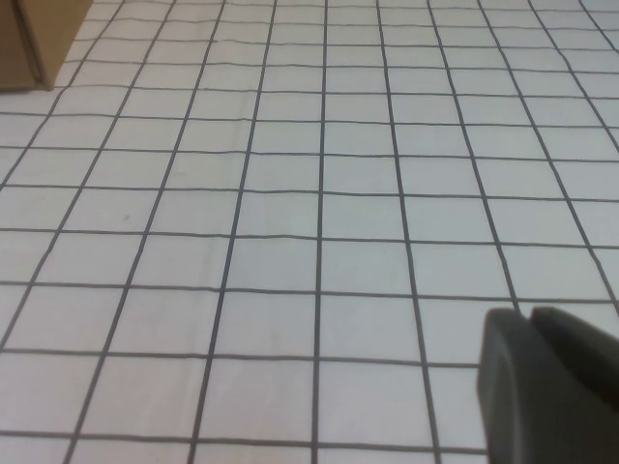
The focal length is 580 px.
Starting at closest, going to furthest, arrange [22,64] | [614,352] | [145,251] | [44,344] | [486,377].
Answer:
[614,352] < [486,377] < [44,344] < [145,251] < [22,64]

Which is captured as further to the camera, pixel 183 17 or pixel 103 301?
pixel 183 17

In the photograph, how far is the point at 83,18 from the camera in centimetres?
52.7

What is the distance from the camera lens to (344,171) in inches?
14.25

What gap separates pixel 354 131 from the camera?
0.395m

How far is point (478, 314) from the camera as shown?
0.280m

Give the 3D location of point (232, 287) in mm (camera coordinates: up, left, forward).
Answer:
(-25, 35, 292)

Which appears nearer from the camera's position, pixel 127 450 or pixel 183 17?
pixel 127 450

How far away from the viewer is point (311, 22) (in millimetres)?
520

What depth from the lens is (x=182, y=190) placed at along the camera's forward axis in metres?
0.349

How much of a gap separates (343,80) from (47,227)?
23.9 centimetres

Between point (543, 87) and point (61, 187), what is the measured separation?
1.121ft

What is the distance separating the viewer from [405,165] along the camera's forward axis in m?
0.367

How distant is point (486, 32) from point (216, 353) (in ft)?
1.262

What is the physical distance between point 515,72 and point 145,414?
369 mm

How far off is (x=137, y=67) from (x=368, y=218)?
0.245 m

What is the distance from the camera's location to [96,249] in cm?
31.3

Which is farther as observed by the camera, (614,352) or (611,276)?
(611,276)

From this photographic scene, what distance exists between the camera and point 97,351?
265 millimetres

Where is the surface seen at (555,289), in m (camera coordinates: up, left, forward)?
(-0.025, -0.125, 0.291)

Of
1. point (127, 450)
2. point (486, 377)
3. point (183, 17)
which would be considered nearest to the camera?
point (486, 377)

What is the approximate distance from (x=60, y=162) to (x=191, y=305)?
154mm

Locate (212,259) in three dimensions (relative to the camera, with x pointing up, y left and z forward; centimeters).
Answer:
(-1.1, 4.7, 30.7)
